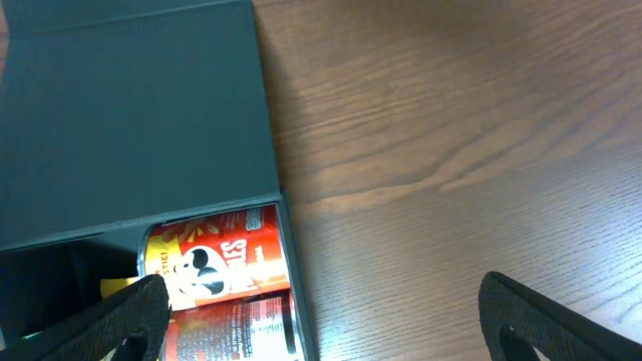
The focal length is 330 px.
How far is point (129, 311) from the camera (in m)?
0.075
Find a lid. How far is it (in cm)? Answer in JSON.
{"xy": [136, 134], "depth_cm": 23.0}
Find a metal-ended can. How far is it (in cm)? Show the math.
Pixel: (215, 254)
Edges: (140, 273), (279, 245)
Size in pixels = √((279 - 140)² + (273 - 245)²) = 142 px
Actual size ≈ 9.7 cm
Depth = focal length × actual size / size in pixels = 330 × 9.7 / 142 = 22.5 cm
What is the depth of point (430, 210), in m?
0.303
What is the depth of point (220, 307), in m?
0.252
